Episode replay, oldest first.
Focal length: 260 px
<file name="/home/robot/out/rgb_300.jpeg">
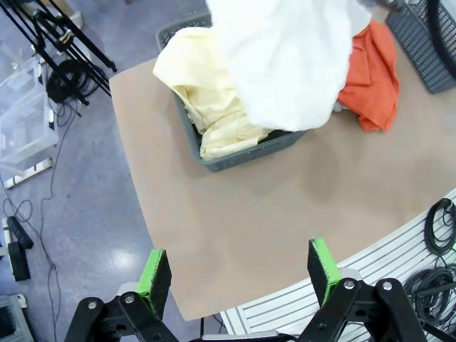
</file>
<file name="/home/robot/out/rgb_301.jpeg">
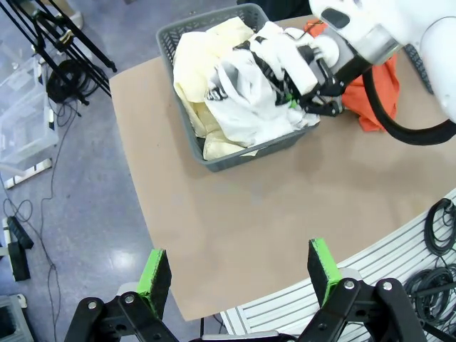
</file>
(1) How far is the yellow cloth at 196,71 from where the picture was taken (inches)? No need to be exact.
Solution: Approximately 16 inches.
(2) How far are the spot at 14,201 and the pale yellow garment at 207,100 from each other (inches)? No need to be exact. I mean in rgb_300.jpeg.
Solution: roughly 72 inches
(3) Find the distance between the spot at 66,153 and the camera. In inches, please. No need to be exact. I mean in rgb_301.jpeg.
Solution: It's 58 inches away.
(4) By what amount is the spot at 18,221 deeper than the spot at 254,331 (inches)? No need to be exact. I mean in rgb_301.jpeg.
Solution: 31 inches behind.
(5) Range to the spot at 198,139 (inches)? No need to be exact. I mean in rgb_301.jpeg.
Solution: The depth is 19 inches.
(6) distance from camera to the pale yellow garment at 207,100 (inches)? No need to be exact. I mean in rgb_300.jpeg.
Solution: The depth is 17 inches.
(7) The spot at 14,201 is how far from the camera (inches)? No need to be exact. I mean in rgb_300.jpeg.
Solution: It's 56 inches away.
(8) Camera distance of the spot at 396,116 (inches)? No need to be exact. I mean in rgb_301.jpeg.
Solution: 21 inches, roughly.
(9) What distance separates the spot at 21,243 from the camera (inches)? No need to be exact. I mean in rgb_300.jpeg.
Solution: I'd say 51 inches.
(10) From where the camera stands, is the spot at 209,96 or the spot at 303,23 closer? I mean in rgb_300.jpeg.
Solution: The spot at 303,23, it seems.
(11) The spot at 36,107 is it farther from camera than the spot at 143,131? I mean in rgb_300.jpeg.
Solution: yes
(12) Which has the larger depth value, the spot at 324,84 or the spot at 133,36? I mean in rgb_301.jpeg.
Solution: The spot at 133,36 is farther.
